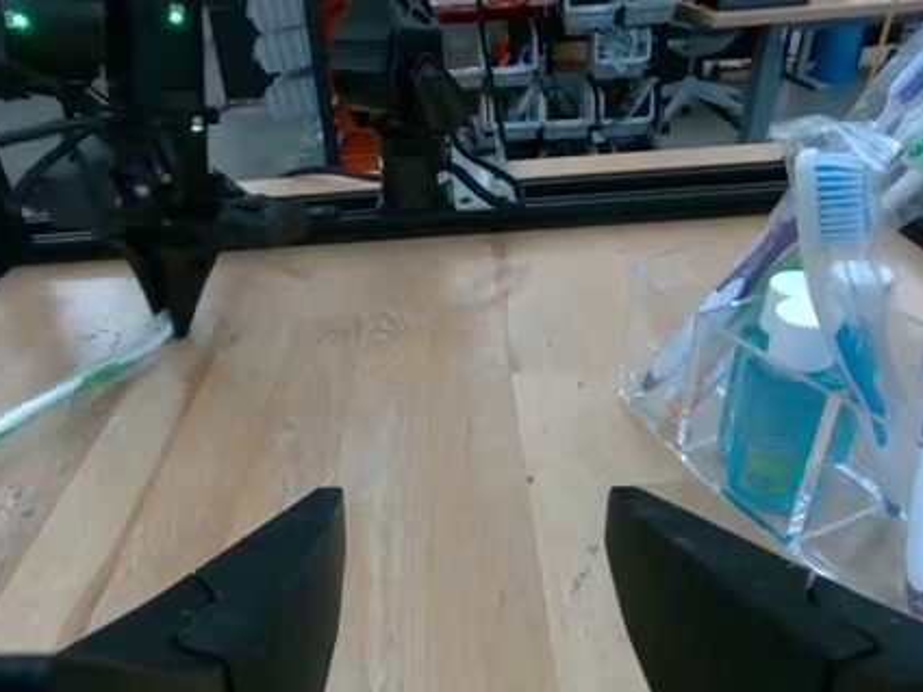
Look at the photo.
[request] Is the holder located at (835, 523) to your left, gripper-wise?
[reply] no
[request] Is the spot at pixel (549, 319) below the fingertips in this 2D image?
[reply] no
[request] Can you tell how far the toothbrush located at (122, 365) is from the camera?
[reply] about 45.4cm
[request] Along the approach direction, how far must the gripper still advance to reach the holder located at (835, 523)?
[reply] about 16.2cm
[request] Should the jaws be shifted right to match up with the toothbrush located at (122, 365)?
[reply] no
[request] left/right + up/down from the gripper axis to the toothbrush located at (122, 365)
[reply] 19.5cm to the left and 8.7cm down
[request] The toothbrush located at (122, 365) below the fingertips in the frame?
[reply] no
